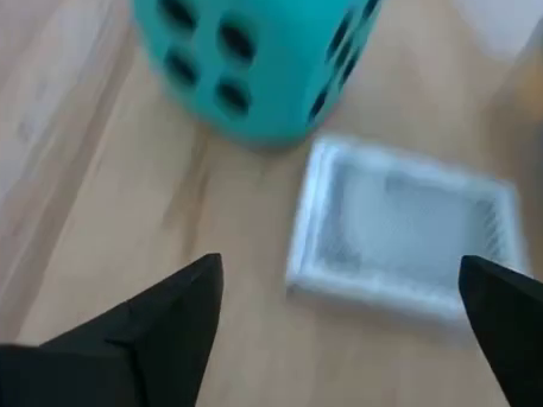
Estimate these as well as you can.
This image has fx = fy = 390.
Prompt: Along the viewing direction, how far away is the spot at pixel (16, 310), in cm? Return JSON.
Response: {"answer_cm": 13.1}

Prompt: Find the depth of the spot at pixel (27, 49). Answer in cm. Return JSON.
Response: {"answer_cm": 19.3}

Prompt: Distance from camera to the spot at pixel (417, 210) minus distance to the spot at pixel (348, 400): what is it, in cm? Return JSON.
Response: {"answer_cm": 4.3}

